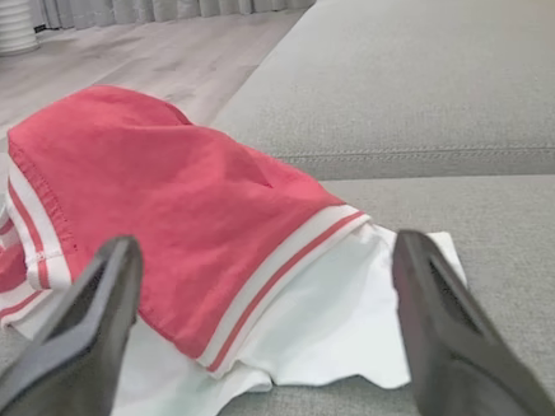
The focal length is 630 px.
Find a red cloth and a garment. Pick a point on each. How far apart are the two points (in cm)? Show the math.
Red cloth: at (119, 169), depth: about 28.3 cm
Garment: at (265, 300), depth: about 28.5 cm
Offset across the image: about 8.9 cm
Depth offset = 28.5 - 28.3 = 0.2 cm
Total distance = sqrt(offset across the image^2 + depth offset^2) = sqrt(8.9^2 + 0.2^2) = 8.9 cm
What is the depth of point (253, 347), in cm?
28.1
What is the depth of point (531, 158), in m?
0.612
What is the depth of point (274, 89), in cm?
80.4
